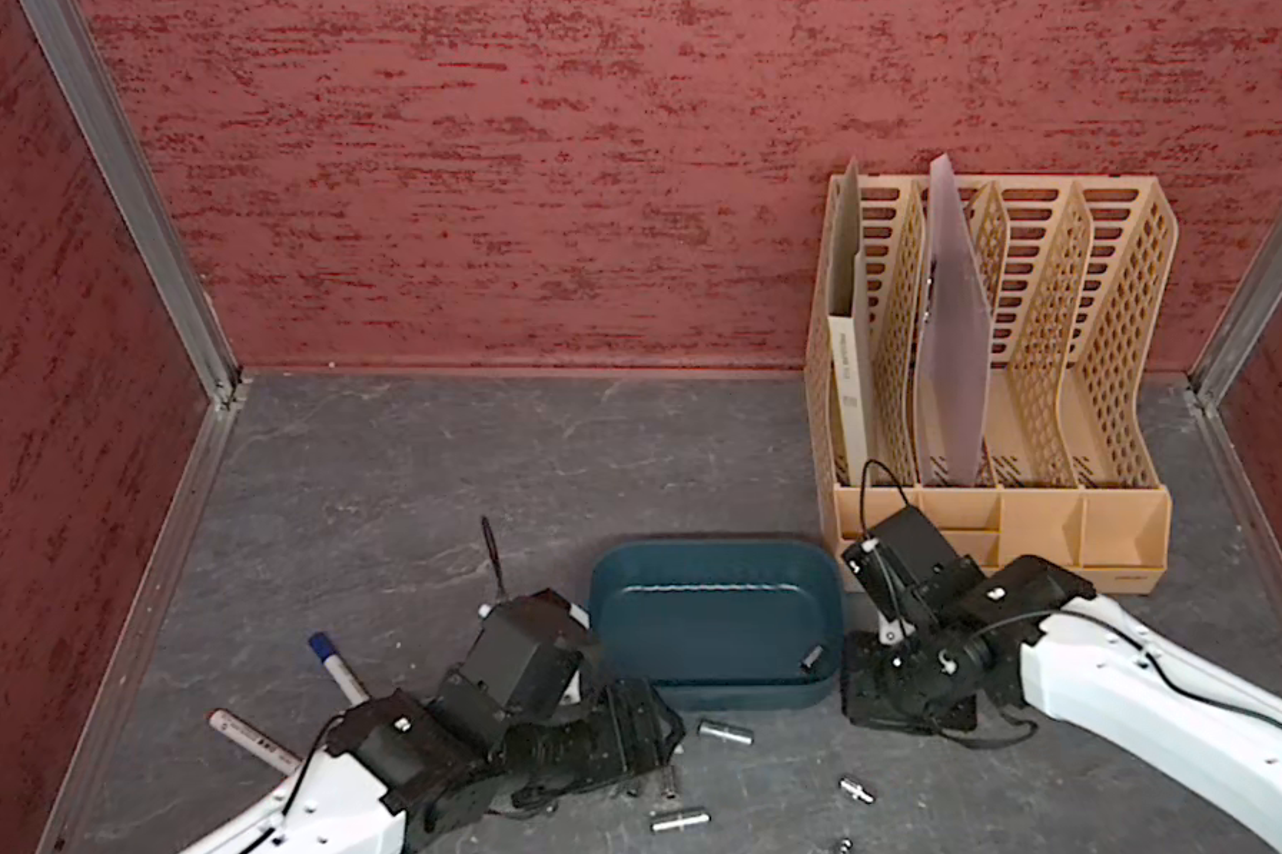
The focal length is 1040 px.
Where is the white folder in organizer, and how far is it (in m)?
(849, 352), 0.883 m
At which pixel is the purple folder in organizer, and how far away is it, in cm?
(949, 435), 117.1 cm
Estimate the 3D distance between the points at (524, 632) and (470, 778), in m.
0.088
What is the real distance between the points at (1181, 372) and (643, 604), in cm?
74.2
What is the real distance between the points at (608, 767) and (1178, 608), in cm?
64.5
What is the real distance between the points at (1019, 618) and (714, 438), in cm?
63.0
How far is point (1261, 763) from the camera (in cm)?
48.6
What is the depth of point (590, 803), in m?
0.905
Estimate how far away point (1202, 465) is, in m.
1.167
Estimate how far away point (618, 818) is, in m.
0.895
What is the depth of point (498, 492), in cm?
112.5
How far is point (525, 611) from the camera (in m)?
0.644
